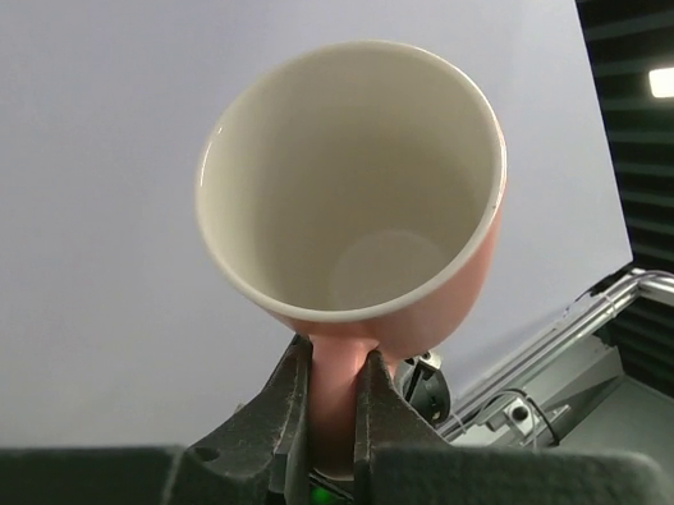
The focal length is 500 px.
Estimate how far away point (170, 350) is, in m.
0.632
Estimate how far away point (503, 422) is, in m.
0.811
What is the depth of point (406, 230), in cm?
19.7
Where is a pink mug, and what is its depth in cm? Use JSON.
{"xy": [351, 177], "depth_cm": 18.2}
